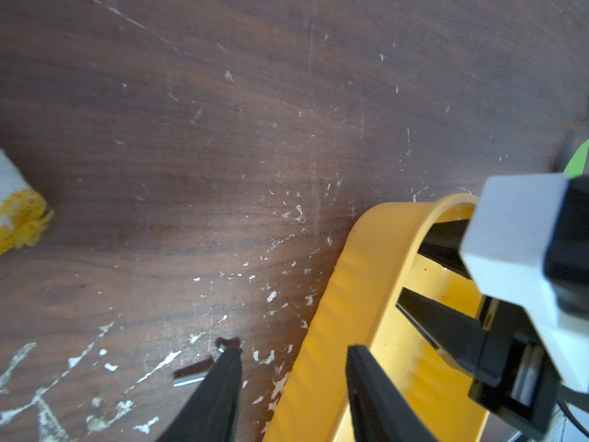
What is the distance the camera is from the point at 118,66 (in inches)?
4.44

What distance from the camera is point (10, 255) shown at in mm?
105

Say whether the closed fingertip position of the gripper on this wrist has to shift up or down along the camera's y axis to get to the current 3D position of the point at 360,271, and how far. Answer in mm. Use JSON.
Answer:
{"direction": "up", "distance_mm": 20}

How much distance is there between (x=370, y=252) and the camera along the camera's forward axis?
15.5cm

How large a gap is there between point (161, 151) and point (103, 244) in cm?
5.1

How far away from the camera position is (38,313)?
0.368 feet

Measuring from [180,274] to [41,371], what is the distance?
71 millimetres

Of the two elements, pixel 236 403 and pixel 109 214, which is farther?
pixel 109 214

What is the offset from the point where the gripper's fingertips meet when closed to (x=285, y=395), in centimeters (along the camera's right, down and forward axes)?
(-0.5, 6.4, 7.8)

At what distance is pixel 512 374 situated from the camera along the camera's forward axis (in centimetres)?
11.1

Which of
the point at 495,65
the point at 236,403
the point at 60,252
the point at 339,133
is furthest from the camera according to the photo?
the point at 495,65

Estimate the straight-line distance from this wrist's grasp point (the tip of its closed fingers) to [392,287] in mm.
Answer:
64

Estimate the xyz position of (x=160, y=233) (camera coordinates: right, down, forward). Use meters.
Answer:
(-0.072, 0.006, 0.131)

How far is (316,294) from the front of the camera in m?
0.19

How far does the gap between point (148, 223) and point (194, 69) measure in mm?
79

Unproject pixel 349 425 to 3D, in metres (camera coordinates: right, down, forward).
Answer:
(0.046, 0.162, 0.212)

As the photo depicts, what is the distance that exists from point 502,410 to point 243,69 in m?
0.20

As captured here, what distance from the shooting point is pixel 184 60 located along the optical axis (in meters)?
0.12

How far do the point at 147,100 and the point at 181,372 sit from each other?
14.2 cm

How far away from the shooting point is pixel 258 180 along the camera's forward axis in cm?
15.3

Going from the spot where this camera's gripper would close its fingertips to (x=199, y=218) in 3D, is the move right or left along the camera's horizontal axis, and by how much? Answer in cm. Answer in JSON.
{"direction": "left", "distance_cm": 5.3}

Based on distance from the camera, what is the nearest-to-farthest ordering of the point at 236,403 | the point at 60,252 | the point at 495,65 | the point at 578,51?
the point at 236,403, the point at 60,252, the point at 495,65, the point at 578,51

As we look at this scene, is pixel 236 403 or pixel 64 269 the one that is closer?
pixel 236 403

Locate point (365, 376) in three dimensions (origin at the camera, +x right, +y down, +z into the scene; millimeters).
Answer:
(22, 45, 78)

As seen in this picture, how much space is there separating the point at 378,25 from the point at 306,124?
9.1 cm

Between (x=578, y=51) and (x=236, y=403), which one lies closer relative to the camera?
(x=236, y=403)

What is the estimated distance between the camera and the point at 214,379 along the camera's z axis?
7.5 cm
